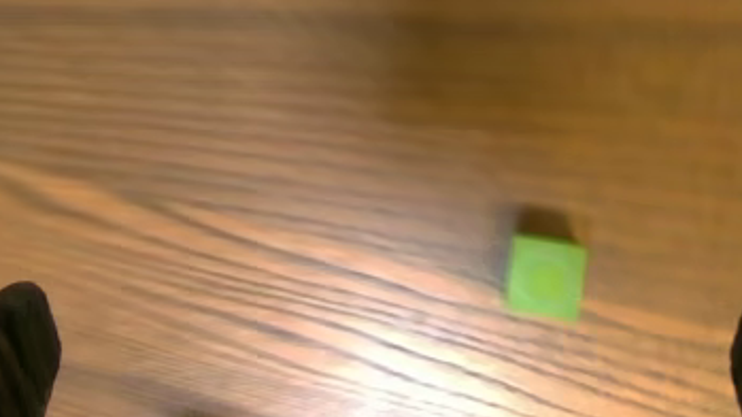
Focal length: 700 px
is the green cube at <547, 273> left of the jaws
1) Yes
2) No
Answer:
2)
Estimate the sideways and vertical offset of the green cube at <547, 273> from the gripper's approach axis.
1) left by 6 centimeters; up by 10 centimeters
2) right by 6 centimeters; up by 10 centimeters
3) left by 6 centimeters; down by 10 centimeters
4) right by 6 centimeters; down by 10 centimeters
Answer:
4)
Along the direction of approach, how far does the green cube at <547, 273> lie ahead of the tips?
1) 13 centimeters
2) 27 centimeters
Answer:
1)
